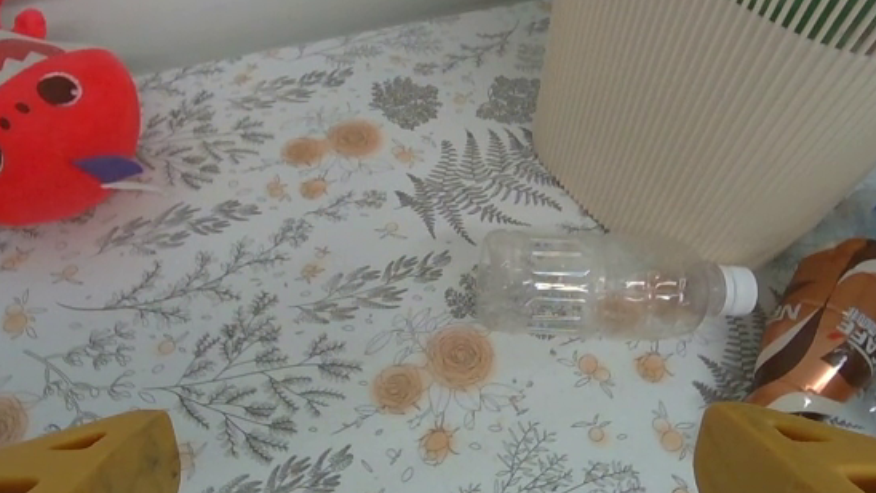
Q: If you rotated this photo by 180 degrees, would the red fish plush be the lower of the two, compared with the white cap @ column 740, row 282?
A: Yes.
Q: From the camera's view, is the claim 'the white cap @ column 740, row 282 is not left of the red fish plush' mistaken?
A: No.
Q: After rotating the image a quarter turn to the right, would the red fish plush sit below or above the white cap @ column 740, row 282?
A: Above.
